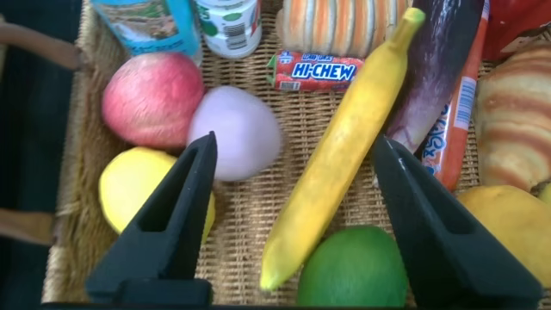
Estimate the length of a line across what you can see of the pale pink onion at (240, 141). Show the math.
Actual size ≈ 6.3 cm
Endpoints: (204, 97), (263, 168)
Size in pixels = sqrt((263 - 204)^2 + (168 - 97)^2) = 92 px
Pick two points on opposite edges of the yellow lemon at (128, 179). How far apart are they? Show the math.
Actual size ≈ 4.7 cm
Endpoints: (103, 213), (152, 149)
Size in pixels = sqrt((152 - 103)^2 + (213 - 149)^2) = 81 px
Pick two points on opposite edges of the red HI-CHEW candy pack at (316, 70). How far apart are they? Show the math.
Actual size ≈ 2.8 cm
Endpoints: (315, 89), (318, 55)
Size in pixels = sqrt((318 - 315)^2 + (89 - 55)^2) = 34 px
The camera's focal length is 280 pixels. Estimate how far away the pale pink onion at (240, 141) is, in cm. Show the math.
Distance from the camera = focal length * actual size / size in pixels = 280 * 6.3 / 92 = 19.2 cm
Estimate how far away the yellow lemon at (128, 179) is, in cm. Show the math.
Distance from the camera = focal length * actual size / size in pixels = 280 * 4.7 / 81 = 16.2 cm
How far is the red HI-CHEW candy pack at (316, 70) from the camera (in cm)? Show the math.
Distance from the camera = focal length * actual size / size in pixels = 280 * 2.8 / 34 = 23.1 cm
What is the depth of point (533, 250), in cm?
15.1
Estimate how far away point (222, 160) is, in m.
0.186
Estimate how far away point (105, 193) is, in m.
0.167
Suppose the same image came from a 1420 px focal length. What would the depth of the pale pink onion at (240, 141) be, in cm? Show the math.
Distance from the camera = focal length * actual size / size in pixels = 1420 * 6.3 / 92 = 97.2 cm
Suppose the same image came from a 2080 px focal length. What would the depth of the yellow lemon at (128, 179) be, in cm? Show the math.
Distance from the camera = focal length * actual size / size in pixels = 2080 * 4.7 / 81 = 120.7 cm
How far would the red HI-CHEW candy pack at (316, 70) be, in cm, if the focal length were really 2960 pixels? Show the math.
Distance from the camera = focal length * actual size / size in pixels = 2960 * 2.8 / 34 = 243.8 cm
